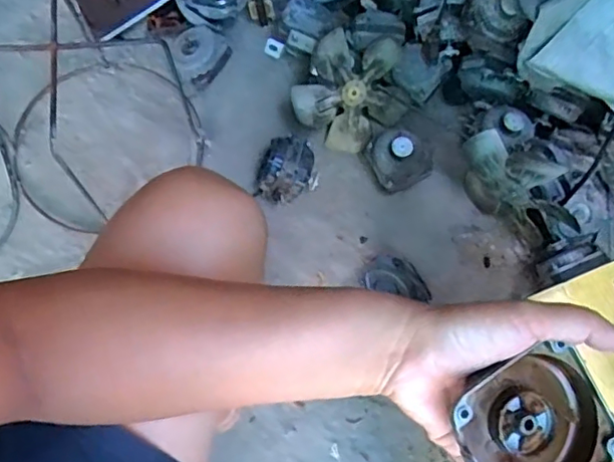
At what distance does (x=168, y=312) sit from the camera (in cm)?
31.5

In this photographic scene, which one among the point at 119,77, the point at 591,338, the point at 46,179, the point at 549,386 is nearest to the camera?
the point at 591,338

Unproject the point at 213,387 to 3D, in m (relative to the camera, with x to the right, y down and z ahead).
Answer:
(-0.050, 0.083, 0.318)

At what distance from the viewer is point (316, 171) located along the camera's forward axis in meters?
0.890

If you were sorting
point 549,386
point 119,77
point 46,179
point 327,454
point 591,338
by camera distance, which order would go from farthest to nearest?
1. point 119,77
2. point 46,179
3. point 327,454
4. point 549,386
5. point 591,338

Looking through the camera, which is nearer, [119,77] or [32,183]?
[32,183]

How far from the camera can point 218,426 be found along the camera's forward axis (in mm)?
757

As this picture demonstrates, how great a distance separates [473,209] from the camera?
897mm

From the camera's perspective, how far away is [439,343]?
0.313 m

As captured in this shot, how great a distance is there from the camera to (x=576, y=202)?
0.827m

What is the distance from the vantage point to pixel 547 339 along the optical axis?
0.317m

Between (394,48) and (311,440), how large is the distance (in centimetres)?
58.5

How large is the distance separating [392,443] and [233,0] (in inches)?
26.83

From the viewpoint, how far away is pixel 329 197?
0.901m

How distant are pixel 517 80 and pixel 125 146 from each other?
587mm

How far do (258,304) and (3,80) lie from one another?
84.2 centimetres

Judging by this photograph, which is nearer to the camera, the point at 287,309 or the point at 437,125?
the point at 287,309

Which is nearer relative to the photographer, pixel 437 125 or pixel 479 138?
pixel 479 138

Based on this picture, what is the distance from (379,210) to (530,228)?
21.5cm

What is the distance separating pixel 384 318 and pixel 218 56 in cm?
69.5

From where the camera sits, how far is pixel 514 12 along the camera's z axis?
2.519ft

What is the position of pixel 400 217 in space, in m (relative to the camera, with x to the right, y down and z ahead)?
(0.140, -0.020, 0.885)

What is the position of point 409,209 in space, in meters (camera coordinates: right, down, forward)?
(0.153, -0.032, 0.886)
